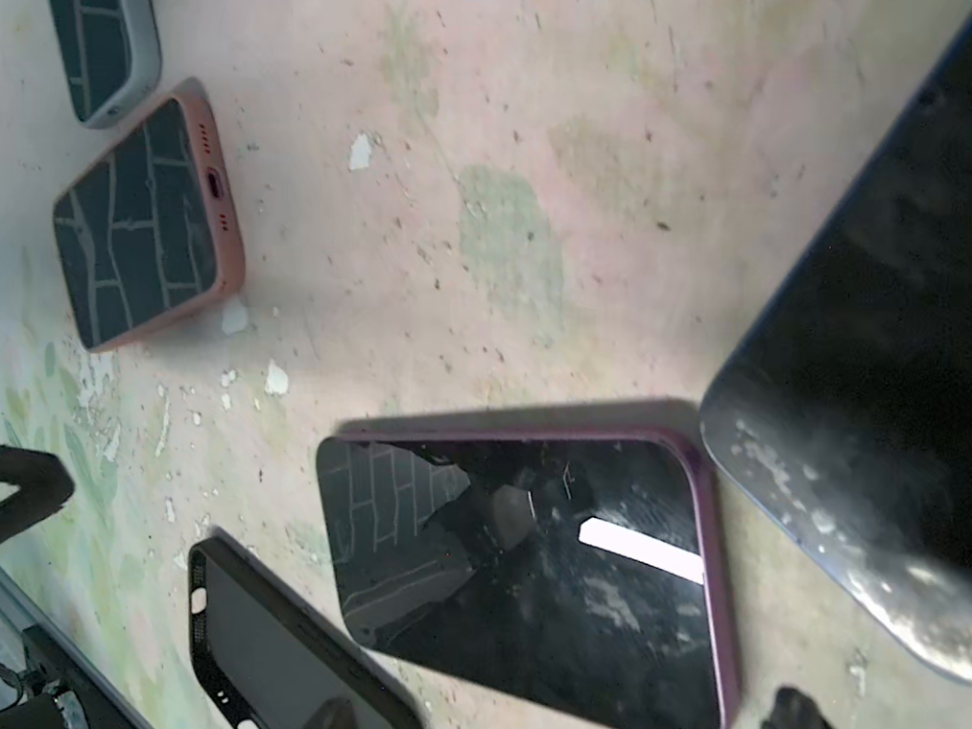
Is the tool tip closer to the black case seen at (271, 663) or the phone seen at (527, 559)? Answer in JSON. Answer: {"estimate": "phone"}
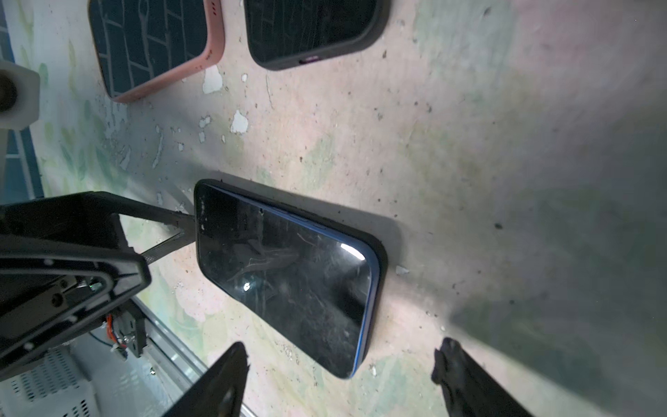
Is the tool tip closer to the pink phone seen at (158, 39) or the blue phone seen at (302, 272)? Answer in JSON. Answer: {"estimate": "blue phone"}
